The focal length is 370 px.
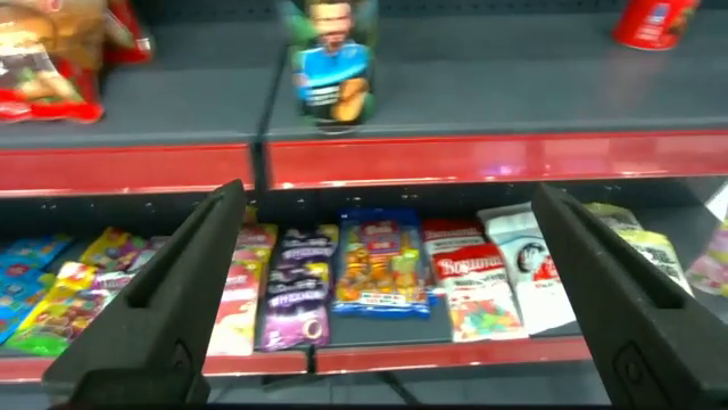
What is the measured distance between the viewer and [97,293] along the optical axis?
2.191 ft

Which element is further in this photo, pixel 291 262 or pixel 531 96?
pixel 291 262

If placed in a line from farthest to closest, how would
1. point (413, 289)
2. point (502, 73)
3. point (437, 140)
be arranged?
point (413, 289), point (502, 73), point (437, 140)

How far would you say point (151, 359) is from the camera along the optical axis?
6.9cm

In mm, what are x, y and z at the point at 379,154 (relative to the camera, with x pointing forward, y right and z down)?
(311, 14, -47)

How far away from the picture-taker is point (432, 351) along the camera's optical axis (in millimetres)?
603

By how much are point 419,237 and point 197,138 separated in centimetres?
48.7

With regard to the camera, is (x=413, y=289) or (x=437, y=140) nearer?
(x=437, y=140)

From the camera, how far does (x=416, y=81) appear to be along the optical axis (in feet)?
1.25

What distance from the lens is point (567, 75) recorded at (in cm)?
38.7

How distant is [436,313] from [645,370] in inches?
22.82

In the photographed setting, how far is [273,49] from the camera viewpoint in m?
0.45

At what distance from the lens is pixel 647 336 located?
2.96 inches

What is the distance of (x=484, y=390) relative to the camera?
0.93m

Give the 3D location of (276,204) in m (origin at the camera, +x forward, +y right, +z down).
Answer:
(0.759, -0.173, -0.013)

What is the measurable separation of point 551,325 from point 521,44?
0.45 meters

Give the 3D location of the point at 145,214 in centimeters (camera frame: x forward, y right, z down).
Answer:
(76.1, -44.4, 0.8)

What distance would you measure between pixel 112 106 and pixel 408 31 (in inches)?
13.89

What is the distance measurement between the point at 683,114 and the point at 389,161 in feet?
0.87

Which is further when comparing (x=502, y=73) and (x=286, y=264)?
(x=286, y=264)

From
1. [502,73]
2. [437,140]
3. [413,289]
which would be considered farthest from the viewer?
[413,289]

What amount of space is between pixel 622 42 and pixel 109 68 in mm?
599

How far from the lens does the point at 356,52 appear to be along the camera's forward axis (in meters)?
0.27
